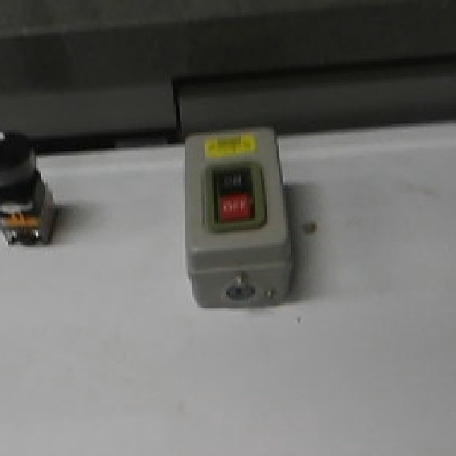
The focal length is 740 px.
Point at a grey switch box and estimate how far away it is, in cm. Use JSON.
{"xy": [238, 234], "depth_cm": 40.9}
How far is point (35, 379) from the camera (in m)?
0.426
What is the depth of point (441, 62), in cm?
49.7
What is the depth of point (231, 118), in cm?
53.3
